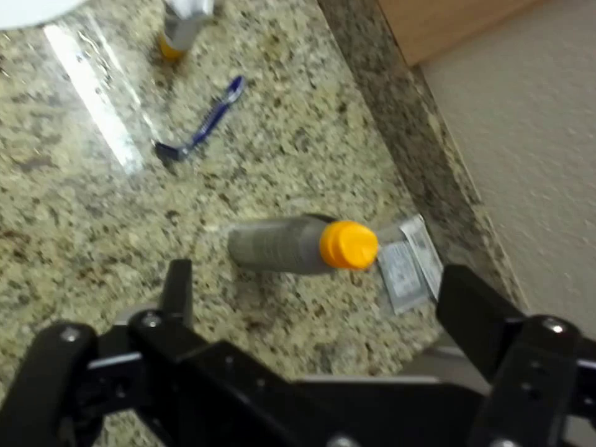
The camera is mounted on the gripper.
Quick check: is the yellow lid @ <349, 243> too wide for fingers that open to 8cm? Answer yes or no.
no
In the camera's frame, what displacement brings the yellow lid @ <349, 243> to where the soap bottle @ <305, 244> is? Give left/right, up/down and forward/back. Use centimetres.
2.5cm left, 0.2cm down, 3.7cm forward
